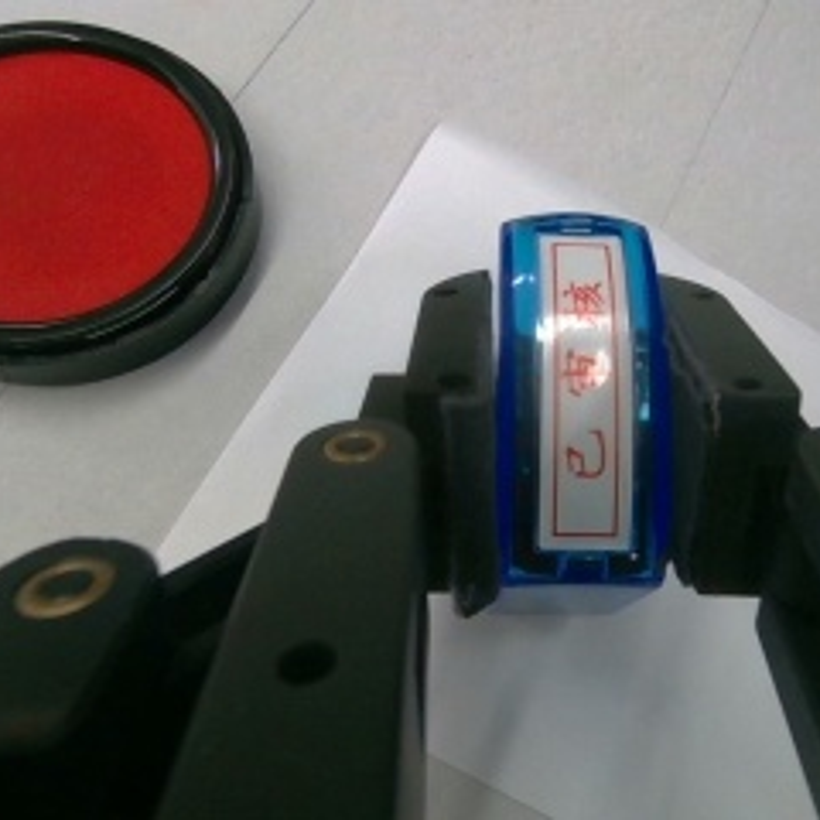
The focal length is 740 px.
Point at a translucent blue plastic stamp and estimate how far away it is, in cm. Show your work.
Position in the image: (582, 425)
Endpoints: (578, 216), (587, 582)
Span in pixels = √((587 - 578)² + (582 - 216)²) = 366 px
Real span ≈ 5.0 cm
Depth = focal length × real span / span in pixels = 740 × 5.0 / 366 = 10.1 cm
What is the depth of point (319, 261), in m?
0.143
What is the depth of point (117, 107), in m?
0.133
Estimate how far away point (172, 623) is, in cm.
6.7
